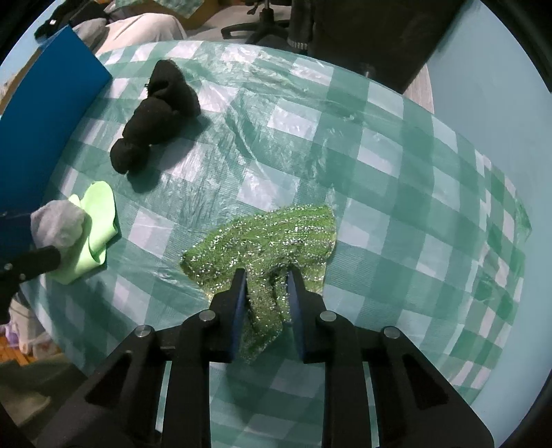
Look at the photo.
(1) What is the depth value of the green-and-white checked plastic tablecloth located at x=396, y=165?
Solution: The green-and-white checked plastic tablecloth located at x=396, y=165 sits about 5.3 in away.
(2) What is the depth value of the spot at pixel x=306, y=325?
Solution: The spot at pixel x=306, y=325 sits about 2.8 in away.
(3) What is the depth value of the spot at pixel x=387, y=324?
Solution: The spot at pixel x=387, y=324 sits about 4.7 in away.
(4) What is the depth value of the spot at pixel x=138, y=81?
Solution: The spot at pixel x=138, y=81 sits about 6.2 in away.
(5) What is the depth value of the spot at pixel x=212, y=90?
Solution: The spot at pixel x=212, y=90 sits about 5.8 in away.
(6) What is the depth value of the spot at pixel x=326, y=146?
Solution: The spot at pixel x=326, y=146 sits about 5.4 in away.
